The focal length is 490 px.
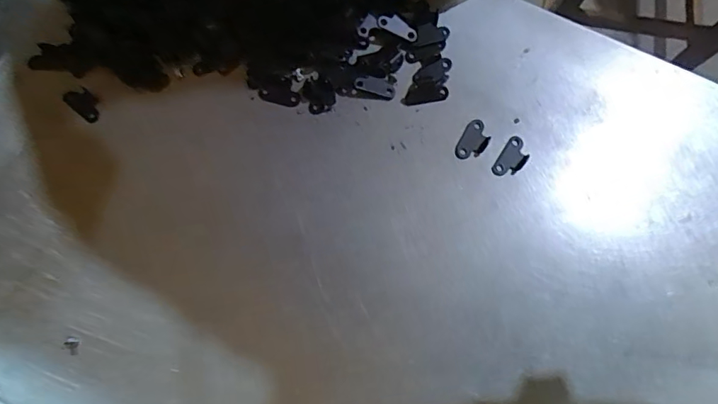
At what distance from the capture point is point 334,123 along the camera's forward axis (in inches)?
13.08

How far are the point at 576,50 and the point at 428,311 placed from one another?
0.21 m

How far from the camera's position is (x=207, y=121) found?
34.1 cm

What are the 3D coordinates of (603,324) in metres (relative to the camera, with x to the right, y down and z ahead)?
(0.151, 0.076, 0.300)

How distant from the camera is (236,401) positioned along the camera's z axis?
29.5 centimetres

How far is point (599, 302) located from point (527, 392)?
0.07m

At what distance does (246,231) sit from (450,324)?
0.469ft

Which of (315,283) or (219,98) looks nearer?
(315,283)

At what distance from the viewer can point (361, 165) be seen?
326mm

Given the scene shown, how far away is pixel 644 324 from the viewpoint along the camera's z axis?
0.30 m

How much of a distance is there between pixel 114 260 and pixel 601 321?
0.31m

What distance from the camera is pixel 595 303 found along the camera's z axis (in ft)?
0.99

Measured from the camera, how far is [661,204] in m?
0.31

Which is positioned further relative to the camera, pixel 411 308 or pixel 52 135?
pixel 52 135

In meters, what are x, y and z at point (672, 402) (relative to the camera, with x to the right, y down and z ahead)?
(0.186, 0.119, 0.288)

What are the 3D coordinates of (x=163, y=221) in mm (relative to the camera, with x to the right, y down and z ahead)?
(-131, 13, 326)

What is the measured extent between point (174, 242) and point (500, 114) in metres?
0.23

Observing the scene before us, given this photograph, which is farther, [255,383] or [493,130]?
[493,130]

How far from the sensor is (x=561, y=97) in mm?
331

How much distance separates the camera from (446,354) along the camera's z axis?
0.30 m

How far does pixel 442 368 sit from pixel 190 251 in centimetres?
17.6
